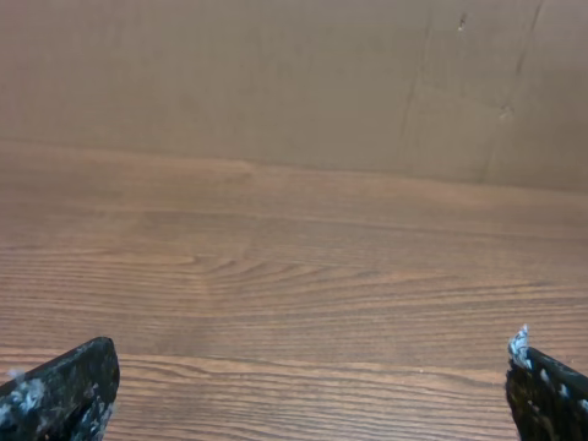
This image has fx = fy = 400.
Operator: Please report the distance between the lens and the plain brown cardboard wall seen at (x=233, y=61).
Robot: I'd say 55.5 cm.
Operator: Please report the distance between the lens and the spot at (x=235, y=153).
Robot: I'd say 62.0 cm.
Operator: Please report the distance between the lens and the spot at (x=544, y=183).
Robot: I'd say 62.8 cm.
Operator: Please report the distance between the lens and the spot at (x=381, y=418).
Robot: I'd say 26.5 cm.
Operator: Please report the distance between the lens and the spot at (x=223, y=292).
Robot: I'd say 36.3 cm.
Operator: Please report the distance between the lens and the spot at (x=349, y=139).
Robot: I'd say 60.3 cm.
